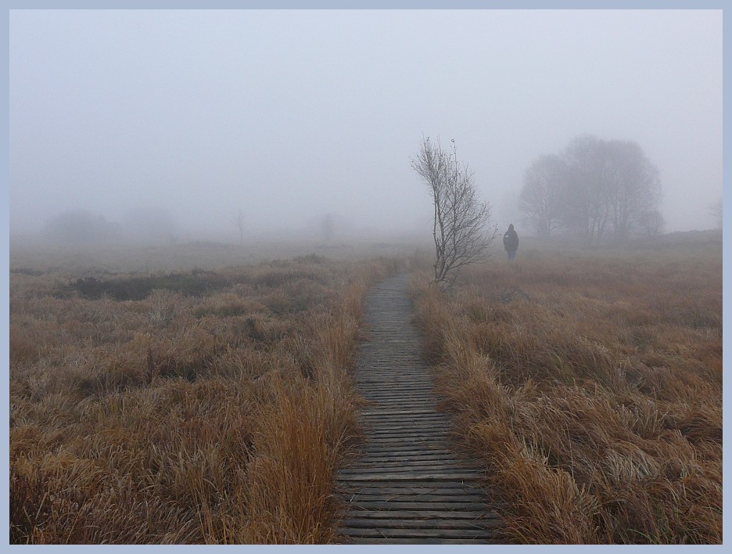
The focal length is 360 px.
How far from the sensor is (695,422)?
146 inches

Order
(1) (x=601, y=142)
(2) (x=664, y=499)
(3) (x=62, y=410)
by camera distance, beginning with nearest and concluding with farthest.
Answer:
(2) (x=664, y=499) → (3) (x=62, y=410) → (1) (x=601, y=142)

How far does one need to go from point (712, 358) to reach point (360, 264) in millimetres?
15998

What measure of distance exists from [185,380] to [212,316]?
3.96m

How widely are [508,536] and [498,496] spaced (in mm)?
385

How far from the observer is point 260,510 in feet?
8.35

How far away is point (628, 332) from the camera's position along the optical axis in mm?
7250

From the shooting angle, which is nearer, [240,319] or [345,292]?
[240,319]

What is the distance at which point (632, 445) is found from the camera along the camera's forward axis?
314 cm

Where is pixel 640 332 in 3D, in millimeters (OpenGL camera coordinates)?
(5545, -1115, -7332)

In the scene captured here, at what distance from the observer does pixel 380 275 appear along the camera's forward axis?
17453 millimetres

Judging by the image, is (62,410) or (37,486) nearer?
(37,486)

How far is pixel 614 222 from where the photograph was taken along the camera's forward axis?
3909cm

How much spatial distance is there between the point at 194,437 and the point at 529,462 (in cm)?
310

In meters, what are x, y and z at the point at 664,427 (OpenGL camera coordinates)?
(3.09, -1.56, -3.75)

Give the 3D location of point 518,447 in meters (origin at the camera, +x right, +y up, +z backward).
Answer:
(1.29, -1.44, -3.07)

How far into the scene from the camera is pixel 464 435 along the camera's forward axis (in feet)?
12.4

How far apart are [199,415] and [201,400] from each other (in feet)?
1.77

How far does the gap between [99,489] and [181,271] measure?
1773 centimetres

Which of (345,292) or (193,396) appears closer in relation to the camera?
(193,396)

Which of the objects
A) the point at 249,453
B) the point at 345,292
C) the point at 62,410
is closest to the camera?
the point at 249,453

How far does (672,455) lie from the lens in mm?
2992

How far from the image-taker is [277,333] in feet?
24.3
